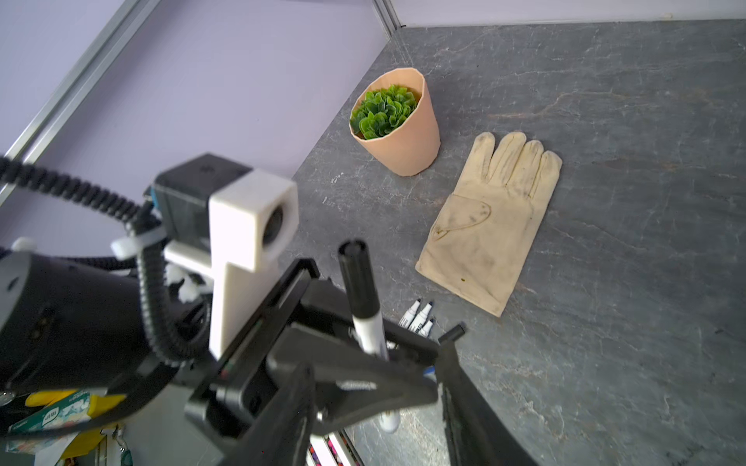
With the gripper fixed, is moving the glove to the right what it would take to align them?
No

The black cap at <356, 267>: which way does the glove have to move to get there, right or left?
Left

Seen from the camera, does the glove have to move closer or farther to get over to the black cap at <356, 267>?
Closer

If the gripper has to avoid the black cap at <356, 267>, which way should it move vertically in the image, up or down?
Down

